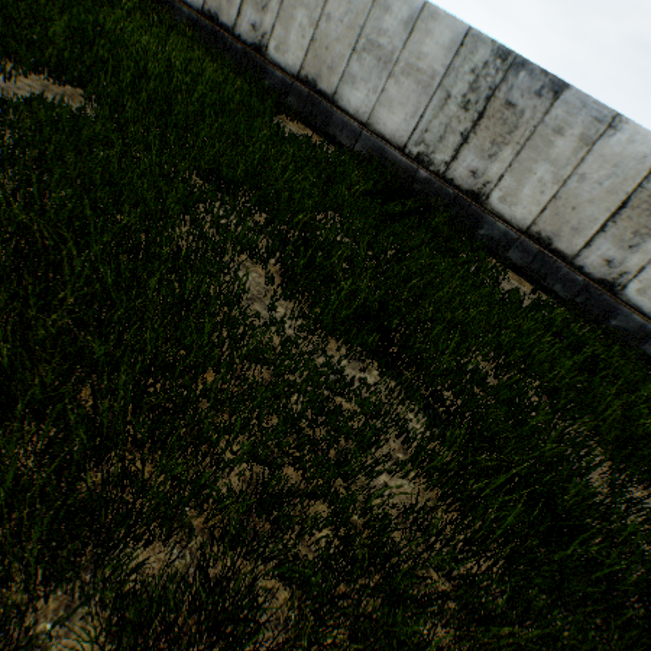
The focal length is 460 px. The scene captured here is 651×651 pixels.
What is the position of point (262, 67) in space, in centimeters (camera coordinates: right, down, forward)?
(-175, -716, 1319)

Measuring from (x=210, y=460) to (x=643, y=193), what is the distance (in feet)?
34.6

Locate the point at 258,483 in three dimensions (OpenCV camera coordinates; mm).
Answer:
(-497, 1179, 3383)

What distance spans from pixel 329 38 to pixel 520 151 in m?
5.65

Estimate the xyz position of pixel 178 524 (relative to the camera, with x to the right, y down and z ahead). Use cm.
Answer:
(-101, 137, 313)

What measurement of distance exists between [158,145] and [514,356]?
637 centimetres

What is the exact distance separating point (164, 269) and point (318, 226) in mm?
2808

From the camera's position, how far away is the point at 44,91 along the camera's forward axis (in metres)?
6.66

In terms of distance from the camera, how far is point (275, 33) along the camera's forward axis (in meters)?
12.8

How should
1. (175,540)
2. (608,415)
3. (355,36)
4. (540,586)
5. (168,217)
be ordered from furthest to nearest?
(355,36) → (608,415) → (168,217) → (540,586) → (175,540)

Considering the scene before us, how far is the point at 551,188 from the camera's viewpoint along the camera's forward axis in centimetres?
1061

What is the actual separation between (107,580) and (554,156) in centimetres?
1134

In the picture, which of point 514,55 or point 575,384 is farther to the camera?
point 514,55

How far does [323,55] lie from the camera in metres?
12.3

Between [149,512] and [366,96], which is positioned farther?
[366,96]

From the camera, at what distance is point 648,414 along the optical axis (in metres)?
7.45

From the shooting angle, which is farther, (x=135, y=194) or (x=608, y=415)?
(x=608, y=415)

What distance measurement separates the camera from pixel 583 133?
32.9 ft

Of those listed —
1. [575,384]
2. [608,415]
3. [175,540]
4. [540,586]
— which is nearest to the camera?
[175,540]

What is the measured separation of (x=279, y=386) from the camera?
14.2ft

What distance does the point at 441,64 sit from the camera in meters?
11.0

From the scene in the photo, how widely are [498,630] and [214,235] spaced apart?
5.39m

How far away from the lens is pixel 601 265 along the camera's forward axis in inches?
416
